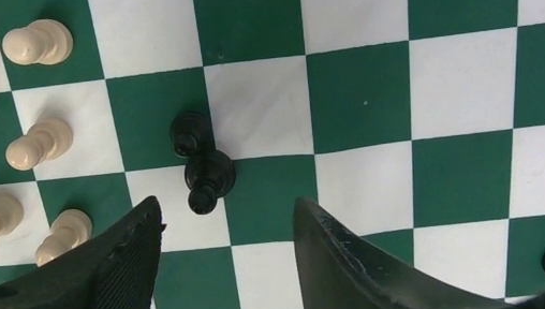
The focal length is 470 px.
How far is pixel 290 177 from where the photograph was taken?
0.181m

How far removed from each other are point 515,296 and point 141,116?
0.171m

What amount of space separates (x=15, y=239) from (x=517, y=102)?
205 millimetres

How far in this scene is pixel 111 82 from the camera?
0.167m

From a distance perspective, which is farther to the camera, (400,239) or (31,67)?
(400,239)

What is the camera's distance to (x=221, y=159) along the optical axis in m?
0.171

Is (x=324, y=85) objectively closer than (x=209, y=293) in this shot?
Yes

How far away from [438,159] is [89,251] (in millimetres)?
135

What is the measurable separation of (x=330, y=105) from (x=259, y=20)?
0.040 meters

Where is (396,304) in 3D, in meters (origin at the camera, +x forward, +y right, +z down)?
(0.065, 0.017, 0.020)

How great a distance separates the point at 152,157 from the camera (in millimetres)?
177

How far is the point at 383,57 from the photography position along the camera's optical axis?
168 mm

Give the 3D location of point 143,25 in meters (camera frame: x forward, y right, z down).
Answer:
(0.161, -0.046, -0.046)

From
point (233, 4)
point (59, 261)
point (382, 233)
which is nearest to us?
point (59, 261)

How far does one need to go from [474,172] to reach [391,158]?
33 millimetres

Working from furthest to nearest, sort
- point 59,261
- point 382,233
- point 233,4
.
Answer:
point 382,233 > point 233,4 > point 59,261

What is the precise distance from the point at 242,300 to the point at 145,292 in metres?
0.091

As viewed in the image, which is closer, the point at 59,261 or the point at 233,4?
the point at 59,261

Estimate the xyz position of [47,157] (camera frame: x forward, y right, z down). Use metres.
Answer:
(0.164, -0.083, 0.001)

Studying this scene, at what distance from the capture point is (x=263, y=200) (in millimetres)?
184

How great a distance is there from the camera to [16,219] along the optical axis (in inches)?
7.09

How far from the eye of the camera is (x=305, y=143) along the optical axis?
0.177 m

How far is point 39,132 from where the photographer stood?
160 mm
